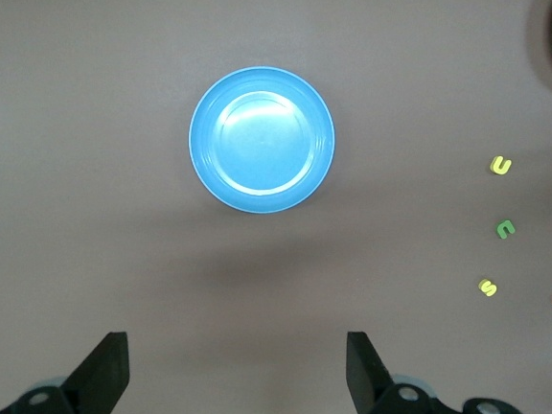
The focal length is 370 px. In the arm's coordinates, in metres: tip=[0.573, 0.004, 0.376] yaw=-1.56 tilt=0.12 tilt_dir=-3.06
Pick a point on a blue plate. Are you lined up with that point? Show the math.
Blue plate: pixel (262, 137)
Where the gripper would land: (252, 188)
Gap right in the picture ≈ 0.016 m
Gap up in the picture ≈ 0.072 m
Picture right, in the arm's axes = (cos(yaw), sin(yaw)) = (cos(-1.56), sin(-1.56)) = (0.011, -1.000)
Picture up, in the arm's axes = (-sin(yaw), cos(yaw)) = (1.000, 0.011)
Move = gap right × picture right + gap up × picture up = 0.016 × (0.011, -1.000) + 0.072 × (1.000, 0.011) = (0.072, -0.015) m
Goal = tip + move = (0.573, 0.004) + (0.072, -0.015) = (0.645, -0.011) m
Length of the move = √(0.072² + (-0.015)²) = 0.074 m
Lined up (within 0.02 m)? 0.074 ≥ 0.02, so no
